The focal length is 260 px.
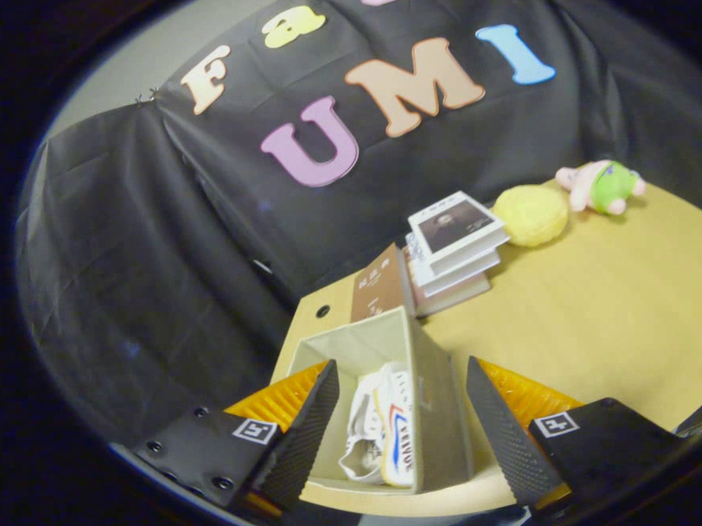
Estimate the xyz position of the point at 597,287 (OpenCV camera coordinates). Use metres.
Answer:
(0.404, 0.048, 0.292)

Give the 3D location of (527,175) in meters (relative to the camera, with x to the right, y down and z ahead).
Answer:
(0.579, -0.349, 0.692)

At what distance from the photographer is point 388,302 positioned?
522 millimetres

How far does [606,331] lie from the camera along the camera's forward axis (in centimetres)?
22.5

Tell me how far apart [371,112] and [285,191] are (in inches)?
17.74

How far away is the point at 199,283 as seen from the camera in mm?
834

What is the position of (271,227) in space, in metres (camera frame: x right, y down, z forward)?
(-0.328, -0.162, 1.027)

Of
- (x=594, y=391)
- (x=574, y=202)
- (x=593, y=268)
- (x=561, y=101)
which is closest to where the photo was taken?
(x=594, y=391)

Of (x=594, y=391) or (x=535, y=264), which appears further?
(x=535, y=264)

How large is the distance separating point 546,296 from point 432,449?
35.2 cm

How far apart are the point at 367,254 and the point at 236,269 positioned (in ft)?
1.725

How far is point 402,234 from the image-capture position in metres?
0.951

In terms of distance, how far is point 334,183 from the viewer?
896 mm

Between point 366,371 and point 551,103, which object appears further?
point 551,103

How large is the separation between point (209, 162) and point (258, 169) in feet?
0.823

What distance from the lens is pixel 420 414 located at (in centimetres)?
19.6

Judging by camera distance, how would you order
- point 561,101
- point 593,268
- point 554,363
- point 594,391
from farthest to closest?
point 561,101, point 593,268, point 554,363, point 594,391

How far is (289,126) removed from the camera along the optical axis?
799mm

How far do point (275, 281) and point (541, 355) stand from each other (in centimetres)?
102.2

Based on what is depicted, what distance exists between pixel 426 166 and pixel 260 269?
795 millimetres

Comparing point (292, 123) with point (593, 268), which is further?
point (292, 123)

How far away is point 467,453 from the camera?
0.745 ft

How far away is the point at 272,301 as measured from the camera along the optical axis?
3.428 ft
